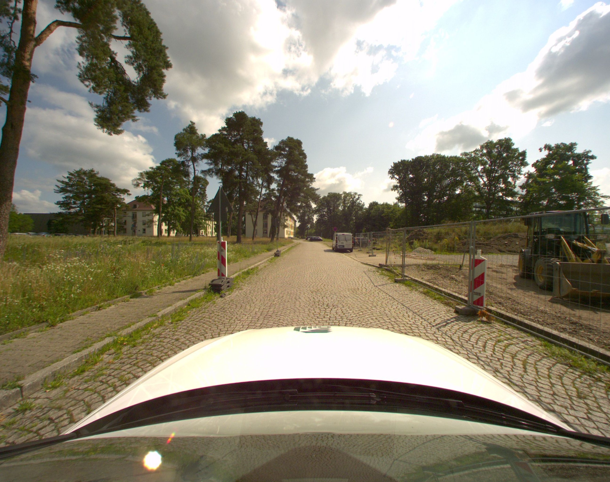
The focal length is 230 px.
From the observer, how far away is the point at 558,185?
42.8 m

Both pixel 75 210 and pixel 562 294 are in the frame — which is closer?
pixel 562 294

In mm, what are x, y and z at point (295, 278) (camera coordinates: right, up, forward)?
(-514, -1413, 8382)

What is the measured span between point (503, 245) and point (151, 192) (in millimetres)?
68214

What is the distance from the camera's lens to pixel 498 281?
7938 mm

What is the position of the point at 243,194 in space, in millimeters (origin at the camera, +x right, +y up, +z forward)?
(-8524, 5716, 29606)

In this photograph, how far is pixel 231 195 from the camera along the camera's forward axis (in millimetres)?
29381

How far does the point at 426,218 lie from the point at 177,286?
7821cm

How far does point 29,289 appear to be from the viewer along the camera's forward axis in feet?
13.3

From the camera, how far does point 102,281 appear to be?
204 inches

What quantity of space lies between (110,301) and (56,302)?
0.79 m

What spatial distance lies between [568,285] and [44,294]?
11108 mm

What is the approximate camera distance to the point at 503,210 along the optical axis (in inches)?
2196

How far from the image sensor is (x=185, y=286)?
6600 mm

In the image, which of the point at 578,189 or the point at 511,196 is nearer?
the point at 578,189

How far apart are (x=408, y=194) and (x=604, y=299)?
75146 millimetres

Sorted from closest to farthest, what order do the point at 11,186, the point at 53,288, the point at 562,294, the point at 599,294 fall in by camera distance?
the point at 53,288 → the point at 599,294 → the point at 562,294 → the point at 11,186

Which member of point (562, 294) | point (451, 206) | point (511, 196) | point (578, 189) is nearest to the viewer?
point (562, 294)

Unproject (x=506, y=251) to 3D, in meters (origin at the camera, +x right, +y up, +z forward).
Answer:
(17.63, -1.00, 20.37)

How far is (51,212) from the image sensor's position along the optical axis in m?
63.8

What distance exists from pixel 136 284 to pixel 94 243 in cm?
1261

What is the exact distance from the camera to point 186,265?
8.02 metres

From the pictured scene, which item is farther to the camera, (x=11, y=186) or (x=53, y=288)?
(x=11, y=186)
